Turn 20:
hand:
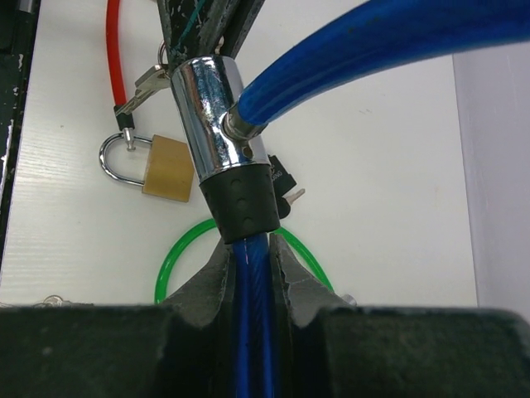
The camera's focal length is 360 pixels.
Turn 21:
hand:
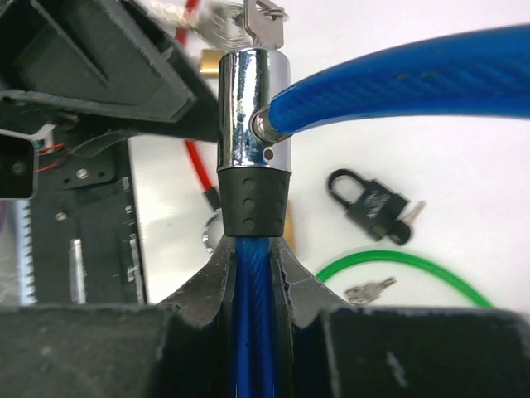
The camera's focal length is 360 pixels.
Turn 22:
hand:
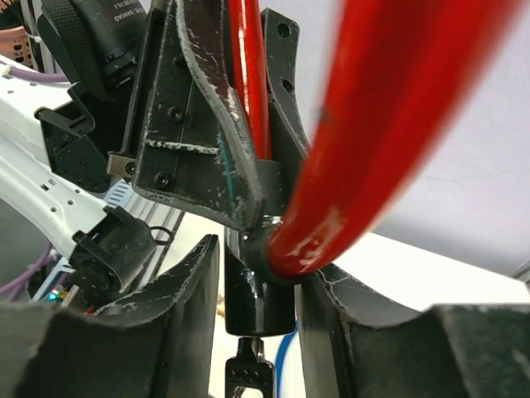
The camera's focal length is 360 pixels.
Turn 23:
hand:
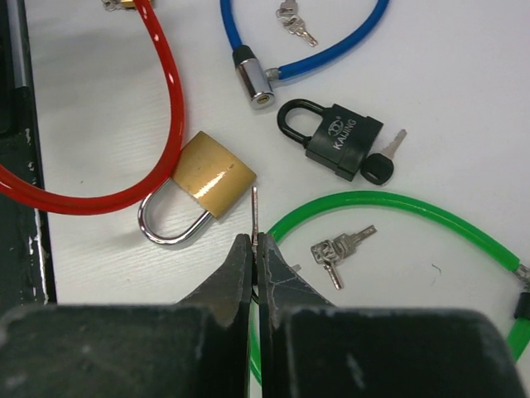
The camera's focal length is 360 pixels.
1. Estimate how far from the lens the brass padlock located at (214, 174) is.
~300 mm
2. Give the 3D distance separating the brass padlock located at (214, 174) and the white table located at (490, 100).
~274 mm
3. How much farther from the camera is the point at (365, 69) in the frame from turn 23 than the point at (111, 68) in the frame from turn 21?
207 mm
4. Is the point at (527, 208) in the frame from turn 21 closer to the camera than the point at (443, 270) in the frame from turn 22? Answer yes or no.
yes
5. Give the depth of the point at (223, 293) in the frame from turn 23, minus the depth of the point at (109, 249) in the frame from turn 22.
-297 mm
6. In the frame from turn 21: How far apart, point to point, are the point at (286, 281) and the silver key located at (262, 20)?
~87 mm
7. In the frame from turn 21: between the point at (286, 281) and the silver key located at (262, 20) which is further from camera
the silver key located at (262, 20)
